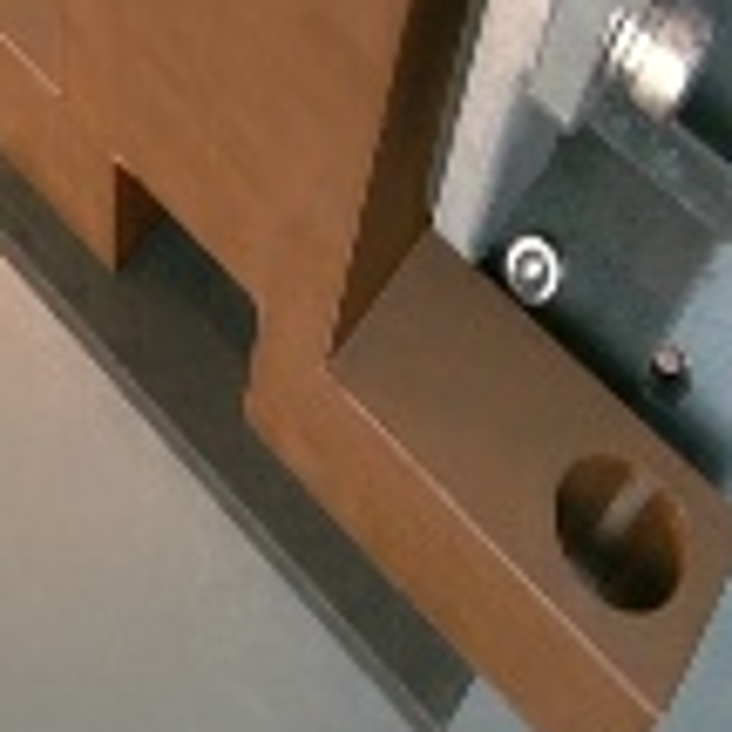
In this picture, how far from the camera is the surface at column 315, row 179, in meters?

0.146m

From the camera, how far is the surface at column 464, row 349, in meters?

0.178m

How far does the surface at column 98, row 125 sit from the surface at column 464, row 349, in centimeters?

6.8cm

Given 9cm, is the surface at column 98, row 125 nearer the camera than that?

no

